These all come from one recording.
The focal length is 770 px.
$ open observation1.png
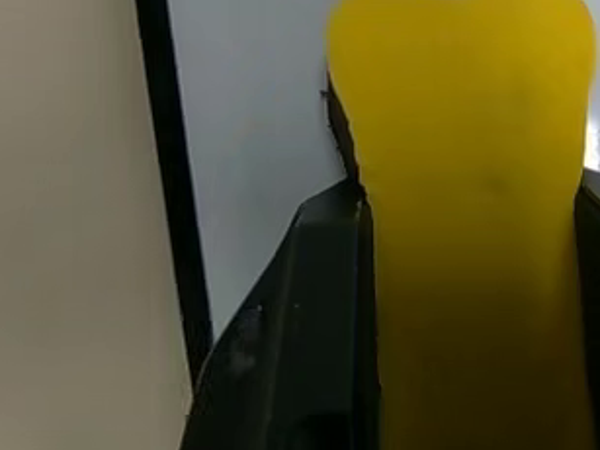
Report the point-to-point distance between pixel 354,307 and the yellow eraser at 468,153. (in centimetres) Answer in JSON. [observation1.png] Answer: {"result_cm": 2.4}
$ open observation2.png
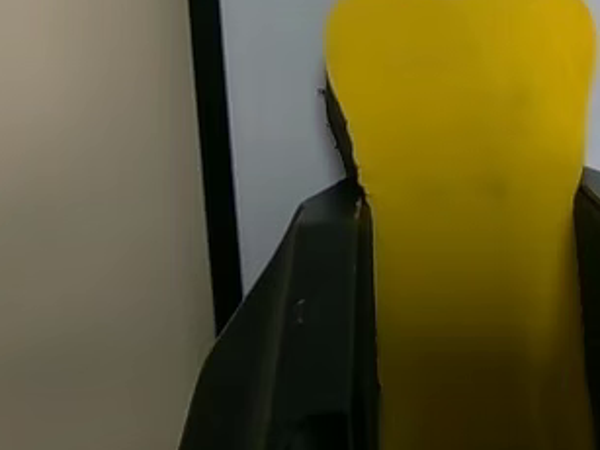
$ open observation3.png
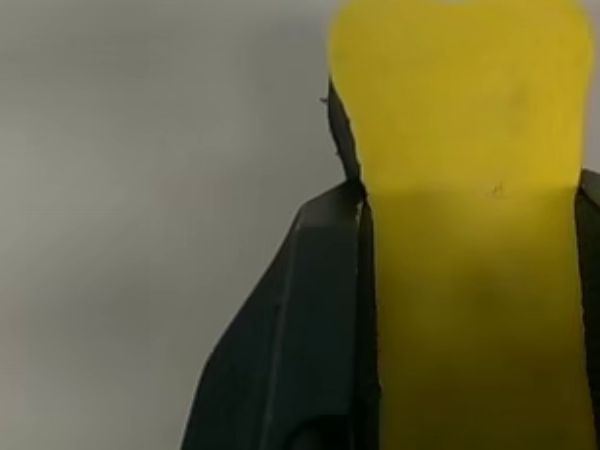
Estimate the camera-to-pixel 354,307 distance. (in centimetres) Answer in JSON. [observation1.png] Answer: {"result_cm": 7.0}
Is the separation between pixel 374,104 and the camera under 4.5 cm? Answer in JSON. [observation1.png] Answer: {"result": false}
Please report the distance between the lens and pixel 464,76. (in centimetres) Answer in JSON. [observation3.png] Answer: {"result_cm": 8.8}
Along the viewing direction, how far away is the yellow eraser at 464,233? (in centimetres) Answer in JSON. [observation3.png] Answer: {"result_cm": 8.5}
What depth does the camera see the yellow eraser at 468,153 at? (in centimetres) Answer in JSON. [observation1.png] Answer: {"result_cm": 8.3}
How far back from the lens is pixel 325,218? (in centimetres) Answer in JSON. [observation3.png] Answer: {"result_cm": 8.3}
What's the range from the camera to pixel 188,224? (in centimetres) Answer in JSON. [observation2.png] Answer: {"result_cm": 10.4}
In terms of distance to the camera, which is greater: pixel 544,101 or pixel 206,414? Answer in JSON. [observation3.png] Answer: {"result": "pixel 544,101"}
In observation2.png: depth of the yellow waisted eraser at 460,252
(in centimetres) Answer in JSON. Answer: {"result_cm": 8.5}
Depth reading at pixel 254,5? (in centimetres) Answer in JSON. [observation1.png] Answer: {"result_cm": 10.0}
